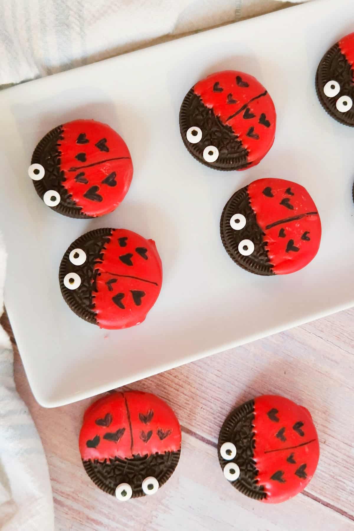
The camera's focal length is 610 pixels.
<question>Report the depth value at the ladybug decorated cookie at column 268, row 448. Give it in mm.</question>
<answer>270</answer>
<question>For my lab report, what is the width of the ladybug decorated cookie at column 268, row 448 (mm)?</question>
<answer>45</answer>
